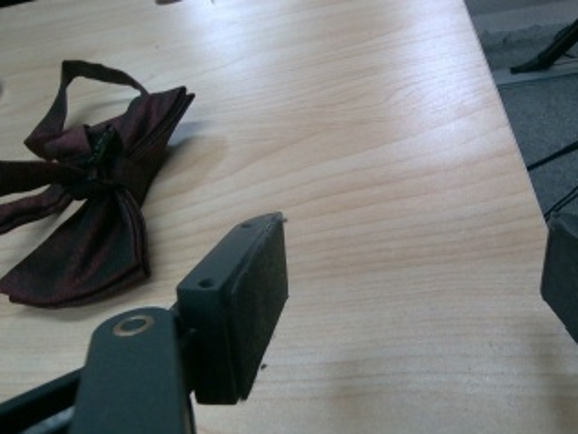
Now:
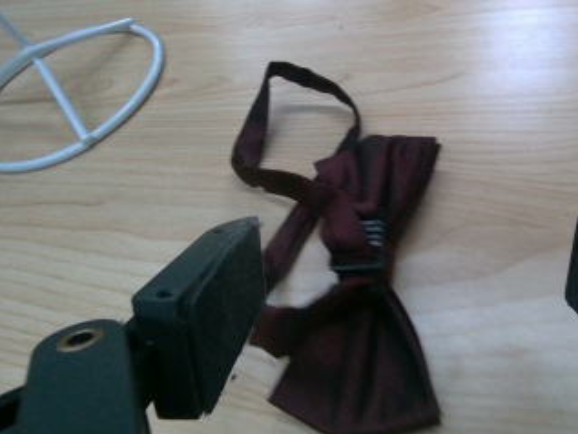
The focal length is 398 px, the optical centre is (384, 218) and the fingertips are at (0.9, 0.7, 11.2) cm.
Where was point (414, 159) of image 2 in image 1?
[169, 106]
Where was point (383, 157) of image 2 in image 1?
[140, 108]
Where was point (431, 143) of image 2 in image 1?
[184, 92]
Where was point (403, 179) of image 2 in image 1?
[158, 119]
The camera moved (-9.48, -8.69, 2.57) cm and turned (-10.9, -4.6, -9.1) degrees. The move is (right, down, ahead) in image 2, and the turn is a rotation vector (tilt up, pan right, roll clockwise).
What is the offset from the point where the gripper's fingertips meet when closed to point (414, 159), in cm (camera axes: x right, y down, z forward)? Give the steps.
Match in image 1: (169, 106)
Lens distortion: small
Corrected for the turn = (169, 106) rotated by (10.9, 4.6, 9.1) degrees = (220, -8)
Parallax in x = 220 − 414 = -194 px
Pixels from centre = 220 − 384 = -164 px
Depth = (focal length × move right − pixels from centre × move ahead) / parallax = (398 × (-9.48) − (-164) × 2.57) / (-194) = (-3773.04 − (-421.48)) / (-194) = -3351.56 / (-194) = 17.3 cm
Right of the camera = (x − centre x) × depth / focal length = (414 − 384) × 17.3 / 398 = 1.3 cm
Down from the camera = (y − centre y) × depth / focal length = (159 − 218) × 17.3 / 398 = -2.6 cm
From the fingertips = (right, down, depth) − fingertips = (1.3, -2.6, 17.3) − (0.9, 0.7, 11.2) = (0.4, -3.3, 6.1) cm
Between the fingers? no
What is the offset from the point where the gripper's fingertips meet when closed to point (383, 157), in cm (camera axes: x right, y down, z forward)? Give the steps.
Match in image 1: (140, 108)
Lens distortion: small
Corrected for the turn = (140, 108) rotated by (10.9, 4.6, 9.1) degrees = (191, -9)
Parallax in x = 191 − 383 = -192 px
Pixels from centre = 191 − 384 = -193 px
Depth = (focal length × move right − pixels from centre × move ahead) / parallax = (398 × (-9.48) − (-193) × 2.57) / (-192) = (-3773.04 − (-496.01)) / (-192) = -3277.03 / (-192) = 17.1 cm
Right of the camera = (x − centre x) × depth / focal length = (383 − 384) × 17.1 / 398 = 0.0 cm
Down from the camera = (y − centre y) × depth / focal length = (157 − 218) × 17.1 / 398 = -2.6 cm
From the fingertips = (right, down, depth) − fingertips = (0.0, -2.6, 17.1) − (0.9, 0.7, 11.2) = (-0.9, -3.3, 5.9) cm
Between the fingers? no
